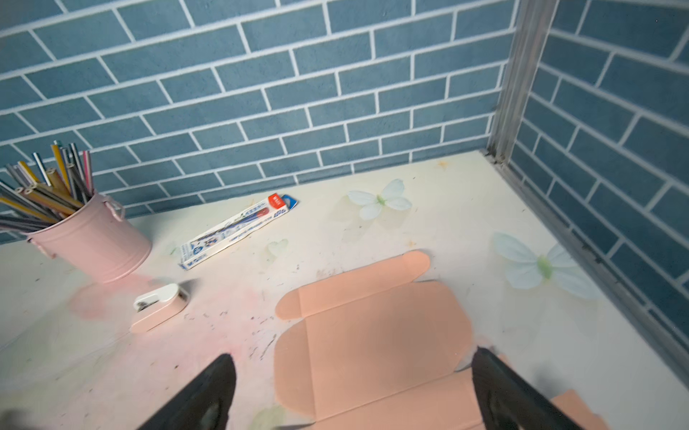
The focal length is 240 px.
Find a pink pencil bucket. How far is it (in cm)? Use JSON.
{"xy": [94, 238], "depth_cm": 36.2}
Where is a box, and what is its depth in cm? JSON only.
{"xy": [223, 235], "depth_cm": 41.3}
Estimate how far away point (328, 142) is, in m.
0.485
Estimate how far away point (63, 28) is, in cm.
34.1
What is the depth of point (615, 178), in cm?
30.3
